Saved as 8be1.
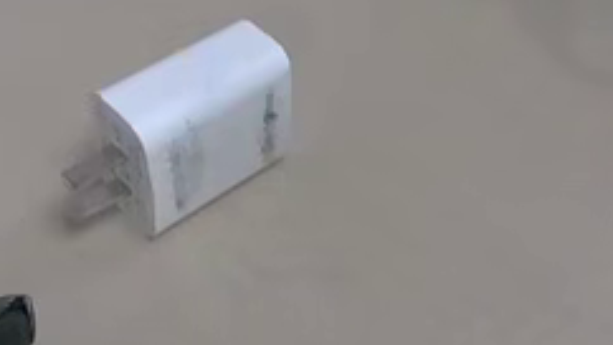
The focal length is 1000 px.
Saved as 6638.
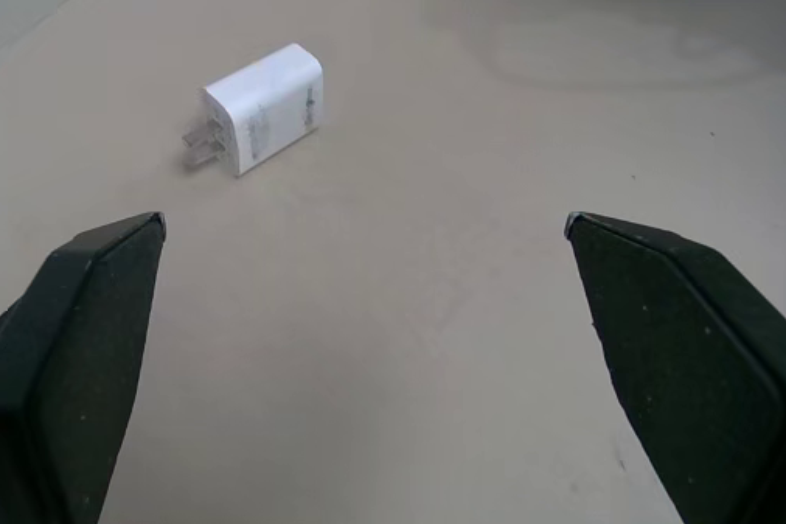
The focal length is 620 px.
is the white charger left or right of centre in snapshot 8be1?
left

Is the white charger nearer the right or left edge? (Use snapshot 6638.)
left

